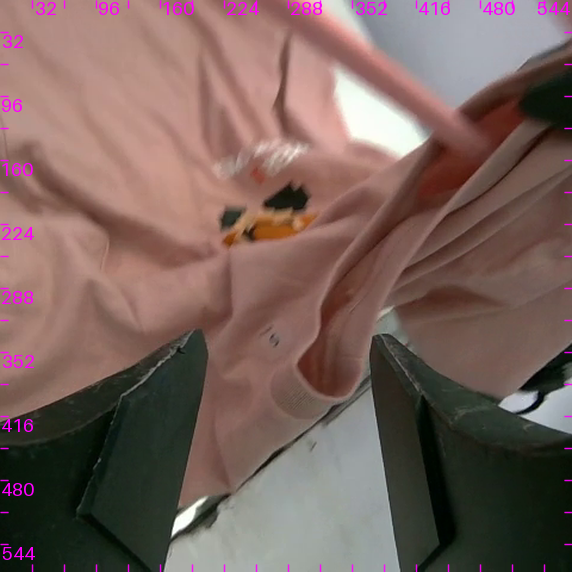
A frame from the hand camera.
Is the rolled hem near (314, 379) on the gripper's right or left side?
Right.
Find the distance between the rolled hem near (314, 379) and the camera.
9 inches.
